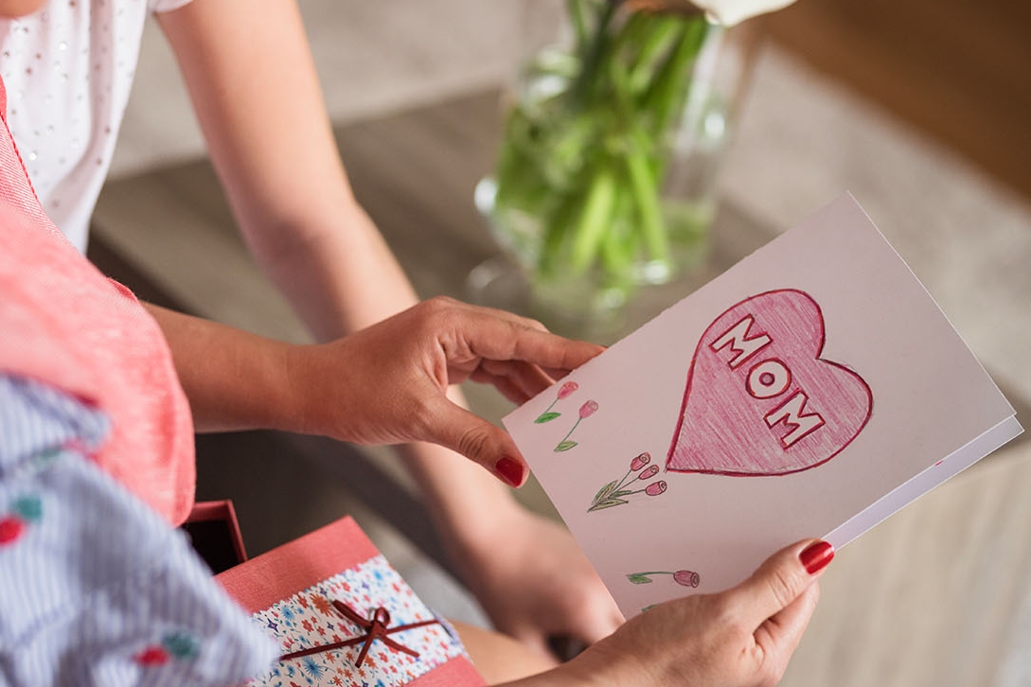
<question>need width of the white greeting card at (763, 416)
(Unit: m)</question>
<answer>0.124 metres</answer>
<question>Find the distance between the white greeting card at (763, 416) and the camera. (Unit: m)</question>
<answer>0.809 metres</answer>
